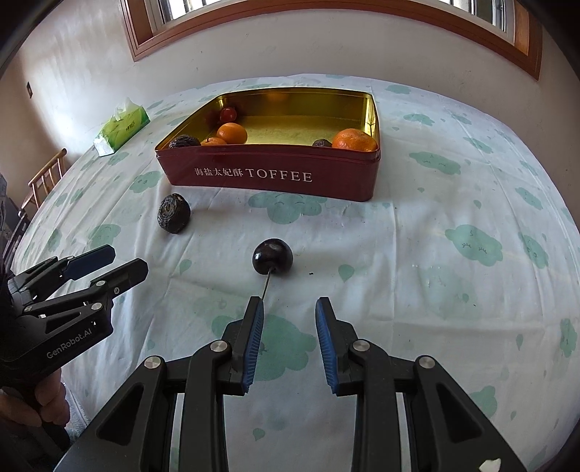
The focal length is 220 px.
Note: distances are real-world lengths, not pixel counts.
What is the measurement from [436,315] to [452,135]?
317mm

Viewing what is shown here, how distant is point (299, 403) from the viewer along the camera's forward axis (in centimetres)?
10.8

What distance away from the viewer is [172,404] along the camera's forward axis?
5.9cm

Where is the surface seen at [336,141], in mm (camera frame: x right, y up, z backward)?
(42, 94, -182)

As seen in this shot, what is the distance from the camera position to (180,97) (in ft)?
1.68

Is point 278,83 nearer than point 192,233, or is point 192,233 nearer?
point 192,233

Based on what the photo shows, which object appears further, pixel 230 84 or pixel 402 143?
pixel 230 84

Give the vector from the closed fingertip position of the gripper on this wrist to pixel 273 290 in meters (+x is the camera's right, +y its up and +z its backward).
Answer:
(-0.012, 0.006, -0.023)

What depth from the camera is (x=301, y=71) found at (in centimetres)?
54.3

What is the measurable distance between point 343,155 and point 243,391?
6.42 inches

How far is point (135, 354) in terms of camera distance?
12.8 cm

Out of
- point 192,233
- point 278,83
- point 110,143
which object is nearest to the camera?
point 192,233

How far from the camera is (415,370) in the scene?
0.06 metres

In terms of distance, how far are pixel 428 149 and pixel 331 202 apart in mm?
180

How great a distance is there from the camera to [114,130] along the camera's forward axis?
340 millimetres

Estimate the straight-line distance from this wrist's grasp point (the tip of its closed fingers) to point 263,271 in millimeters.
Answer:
35

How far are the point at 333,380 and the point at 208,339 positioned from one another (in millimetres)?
99

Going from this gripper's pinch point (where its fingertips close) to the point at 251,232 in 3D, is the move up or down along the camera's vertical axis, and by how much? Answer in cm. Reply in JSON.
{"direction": "up", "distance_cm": 4.9}

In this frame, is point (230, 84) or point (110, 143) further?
point (230, 84)

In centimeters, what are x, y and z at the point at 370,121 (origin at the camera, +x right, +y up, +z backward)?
(11.0, 16.9, -25.4)

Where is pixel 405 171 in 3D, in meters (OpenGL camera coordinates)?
(0.128, 0.082, -0.211)

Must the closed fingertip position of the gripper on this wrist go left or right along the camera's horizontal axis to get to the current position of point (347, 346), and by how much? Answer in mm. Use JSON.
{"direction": "right", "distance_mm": 22}

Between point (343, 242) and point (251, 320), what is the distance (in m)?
0.10

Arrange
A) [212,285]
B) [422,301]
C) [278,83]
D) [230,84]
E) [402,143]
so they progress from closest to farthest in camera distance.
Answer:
[422,301] → [212,285] → [402,143] → [278,83] → [230,84]

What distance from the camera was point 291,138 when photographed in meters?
0.27

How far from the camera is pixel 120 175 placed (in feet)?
0.94

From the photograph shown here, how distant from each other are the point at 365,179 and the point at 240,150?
0.11 m
